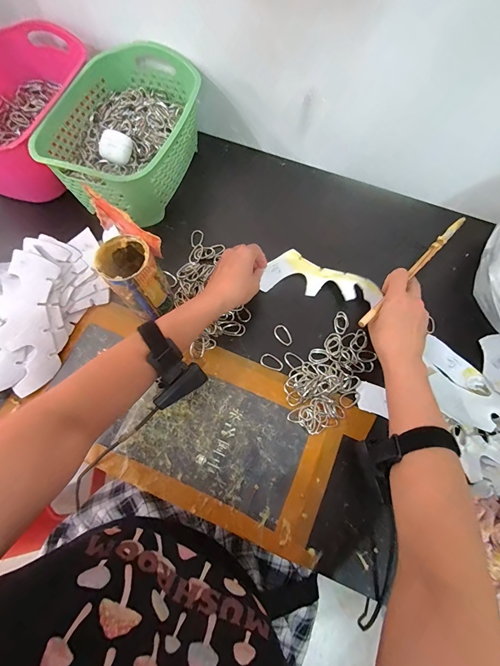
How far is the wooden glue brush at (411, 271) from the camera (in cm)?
45.9
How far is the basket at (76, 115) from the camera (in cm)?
52.3
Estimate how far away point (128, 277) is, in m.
0.399
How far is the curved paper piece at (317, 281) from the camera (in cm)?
49.8
